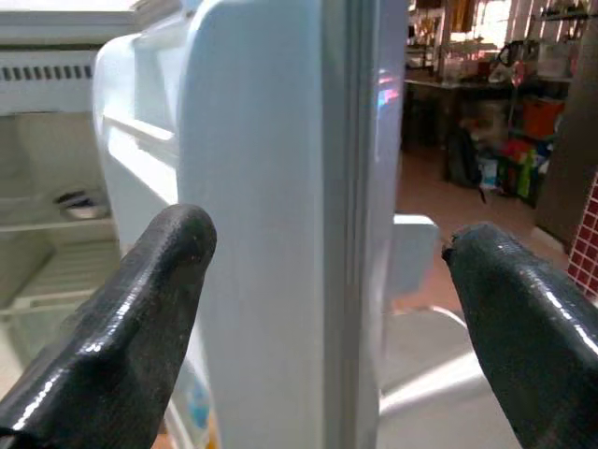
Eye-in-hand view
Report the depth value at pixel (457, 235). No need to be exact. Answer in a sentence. It's about 0.10 meters away.
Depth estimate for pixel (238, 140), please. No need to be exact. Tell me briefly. 0.19 meters or so.
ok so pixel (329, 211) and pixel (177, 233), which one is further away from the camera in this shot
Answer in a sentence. That's pixel (329, 211).
